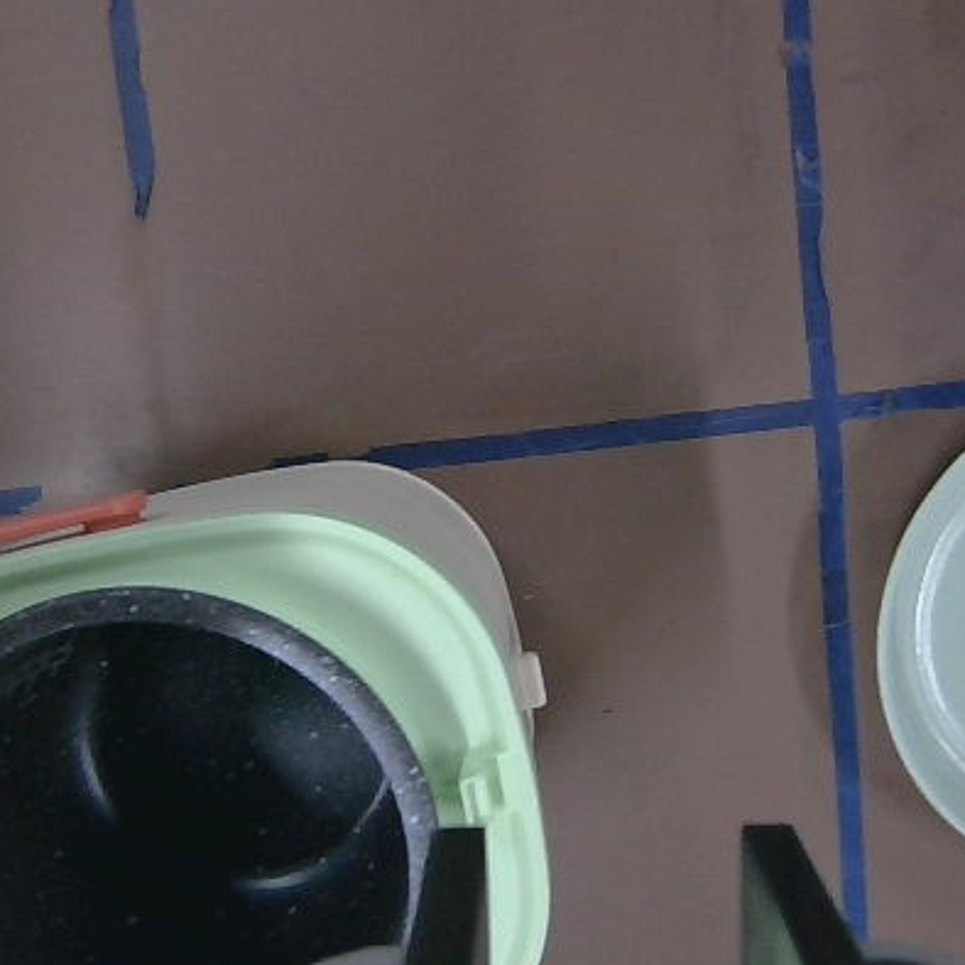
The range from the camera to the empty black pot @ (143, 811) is 38.3 cm.
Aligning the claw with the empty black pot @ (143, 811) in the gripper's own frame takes 14.2 cm left and 7.7 cm down.
